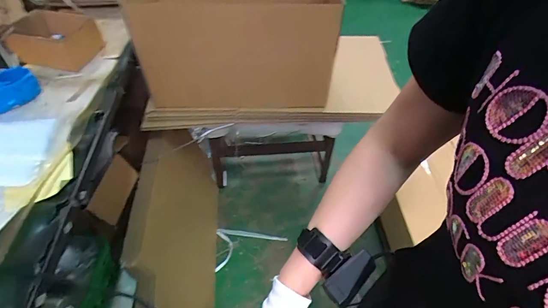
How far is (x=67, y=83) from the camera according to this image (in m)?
0.855

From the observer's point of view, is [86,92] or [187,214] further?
[187,214]

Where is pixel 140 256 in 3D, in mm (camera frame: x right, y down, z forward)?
(-454, 349, 1143)

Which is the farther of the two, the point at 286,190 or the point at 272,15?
the point at 286,190

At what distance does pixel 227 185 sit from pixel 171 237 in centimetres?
44.9

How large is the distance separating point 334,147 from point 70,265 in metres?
1.147

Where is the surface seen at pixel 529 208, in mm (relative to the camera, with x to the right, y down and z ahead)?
(145, 31, 190)

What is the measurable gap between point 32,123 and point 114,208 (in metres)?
0.350

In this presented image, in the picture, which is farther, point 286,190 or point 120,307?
point 286,190

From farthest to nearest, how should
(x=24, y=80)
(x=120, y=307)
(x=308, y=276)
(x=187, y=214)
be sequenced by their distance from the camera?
(x=187, y=214)
(x=120, y=307)
(x=24, y=80)
(x=308, y=276)

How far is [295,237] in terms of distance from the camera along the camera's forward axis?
1.538 m

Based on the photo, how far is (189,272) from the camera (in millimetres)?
1360

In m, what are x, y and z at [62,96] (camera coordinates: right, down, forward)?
(-0.513, -0.139, 0.814)

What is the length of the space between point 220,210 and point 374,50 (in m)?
1.097

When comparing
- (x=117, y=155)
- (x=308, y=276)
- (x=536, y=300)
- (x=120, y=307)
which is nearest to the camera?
(x=536, y=300)

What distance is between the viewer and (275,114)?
1.204 meters

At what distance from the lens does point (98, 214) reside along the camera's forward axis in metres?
0.959

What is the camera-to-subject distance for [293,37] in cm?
96.0

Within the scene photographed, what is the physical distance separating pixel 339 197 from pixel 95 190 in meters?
0.812

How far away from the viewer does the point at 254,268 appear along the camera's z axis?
140.0 cm

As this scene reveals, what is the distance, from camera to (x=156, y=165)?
1.177 metres

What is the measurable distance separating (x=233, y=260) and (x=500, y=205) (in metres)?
1.351

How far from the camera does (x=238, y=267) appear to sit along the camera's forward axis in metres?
1.434
